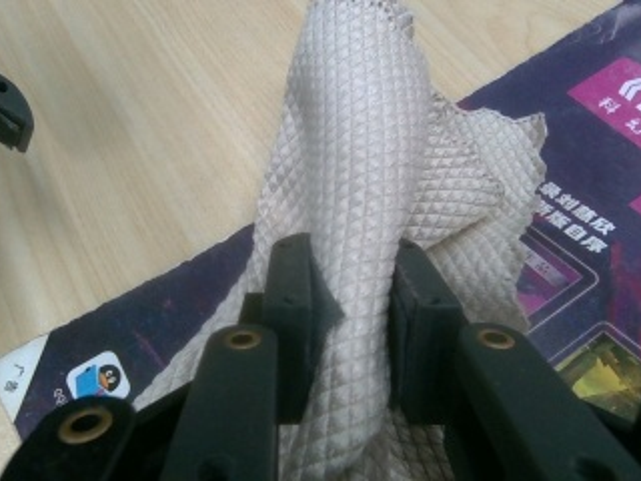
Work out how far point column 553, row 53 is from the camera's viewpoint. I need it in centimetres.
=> It's 14.5 cm away.
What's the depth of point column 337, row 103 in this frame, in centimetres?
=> About 8.5 cm from the camera.
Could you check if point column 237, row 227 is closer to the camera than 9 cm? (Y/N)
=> N
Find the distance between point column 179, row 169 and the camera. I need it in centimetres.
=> Around 14.1 cm.
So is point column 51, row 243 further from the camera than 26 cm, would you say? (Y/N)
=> N
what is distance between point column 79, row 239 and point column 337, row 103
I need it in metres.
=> 0.094 m
